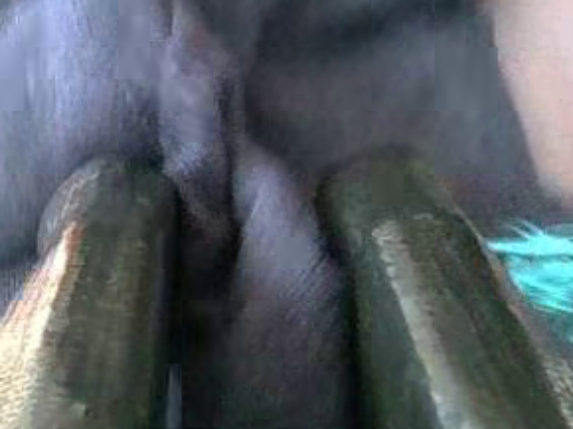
(1) What depth would a depth sensor at the camera report for the navy garment at (x=222, y=62)? A rough figure will do. Say it as you would aloud.
Solution: Four inches.
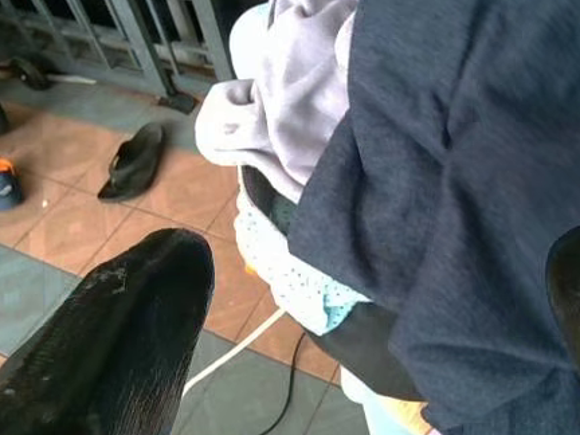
(2) What depth would a depth sensor at the camera report for the lilac cloth at (x=283, y=89)? A rough figure will do. Say it as you would aloud.
Solution: Eleven inches.
